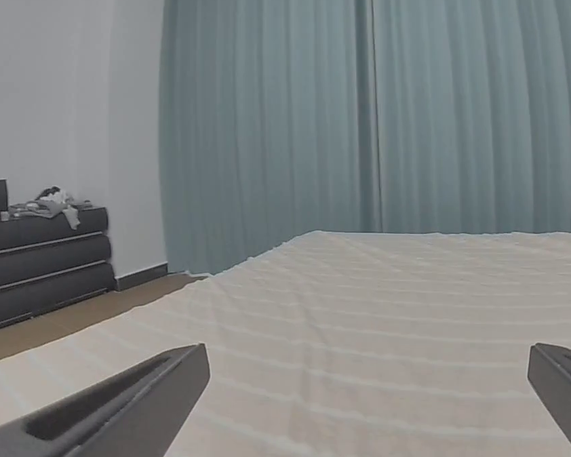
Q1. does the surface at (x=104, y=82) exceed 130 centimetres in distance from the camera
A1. Yes.

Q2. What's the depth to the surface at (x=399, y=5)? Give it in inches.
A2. About 62.7 inches.

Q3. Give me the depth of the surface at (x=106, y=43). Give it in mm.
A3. About 2076 millimetres.

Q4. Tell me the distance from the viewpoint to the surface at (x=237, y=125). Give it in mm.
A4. About 2180 millimetres.

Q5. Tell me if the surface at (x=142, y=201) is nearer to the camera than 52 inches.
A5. No.

